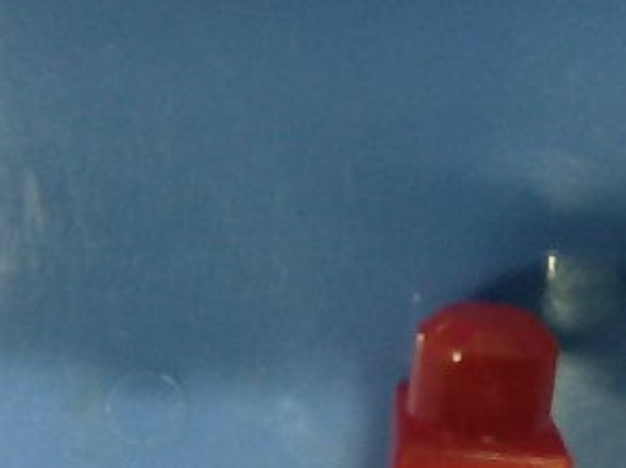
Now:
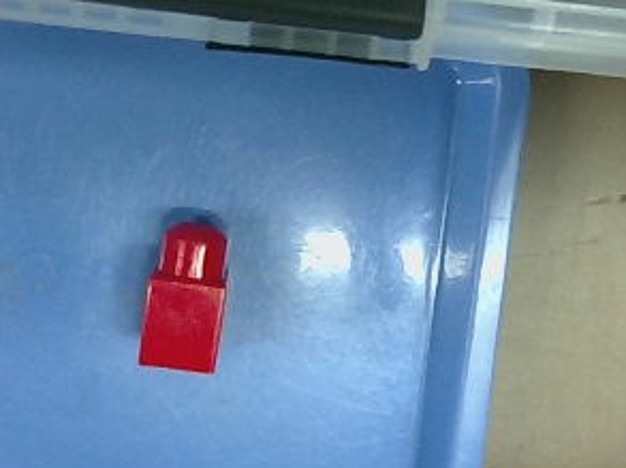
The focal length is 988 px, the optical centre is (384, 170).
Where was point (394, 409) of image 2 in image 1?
out of view
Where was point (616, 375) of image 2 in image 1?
out of view
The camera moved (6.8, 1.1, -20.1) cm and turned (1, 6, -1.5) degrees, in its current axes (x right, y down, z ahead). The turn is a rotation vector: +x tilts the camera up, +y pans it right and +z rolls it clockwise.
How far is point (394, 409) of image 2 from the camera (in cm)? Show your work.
Match in image 1: out of view, so can't triangulate
Depth by eye: about 44.2 cm
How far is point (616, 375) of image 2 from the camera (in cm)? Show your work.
Match in image 1: out of view, so can't triangulate
Depth by eye: about 45.2 cm
